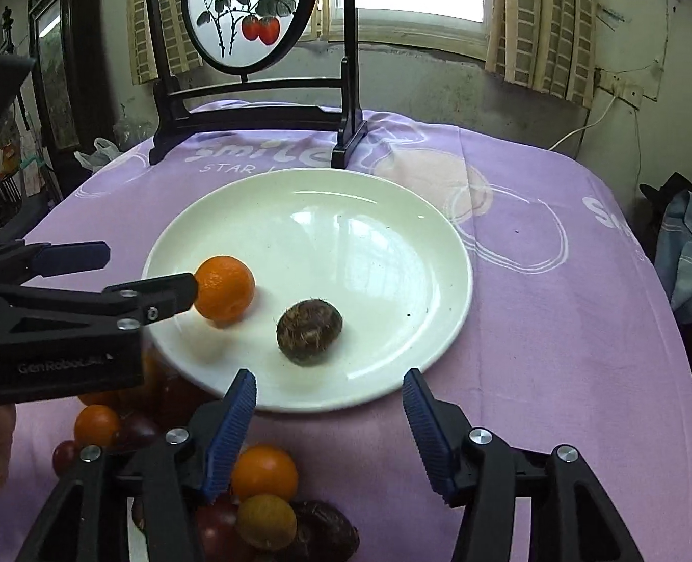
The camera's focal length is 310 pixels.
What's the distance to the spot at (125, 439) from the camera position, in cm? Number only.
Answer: 12.4
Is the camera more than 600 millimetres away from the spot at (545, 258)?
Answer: No
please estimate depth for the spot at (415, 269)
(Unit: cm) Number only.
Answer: 25.3
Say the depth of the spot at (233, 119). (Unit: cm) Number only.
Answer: 44.8
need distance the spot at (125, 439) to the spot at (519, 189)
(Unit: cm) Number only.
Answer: 45.5
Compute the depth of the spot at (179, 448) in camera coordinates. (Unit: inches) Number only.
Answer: 2.6
